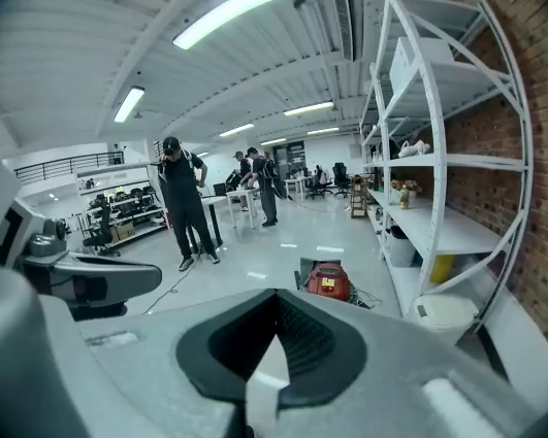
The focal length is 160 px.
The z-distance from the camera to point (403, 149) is seventy-seven centimetres.
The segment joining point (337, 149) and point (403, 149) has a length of four hundred seventy-one centimetres.
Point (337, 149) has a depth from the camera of four hundred eighty-four centimetres.
